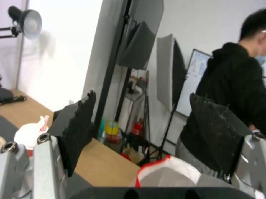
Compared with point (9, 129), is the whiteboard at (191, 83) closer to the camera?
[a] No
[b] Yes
a
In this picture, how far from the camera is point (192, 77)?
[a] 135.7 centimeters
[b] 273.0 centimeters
b
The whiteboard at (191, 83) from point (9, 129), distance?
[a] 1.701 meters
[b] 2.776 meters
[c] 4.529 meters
b
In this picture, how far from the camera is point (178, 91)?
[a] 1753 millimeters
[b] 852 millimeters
a
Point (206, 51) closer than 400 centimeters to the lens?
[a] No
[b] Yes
b
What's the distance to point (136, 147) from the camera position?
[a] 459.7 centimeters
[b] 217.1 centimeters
b
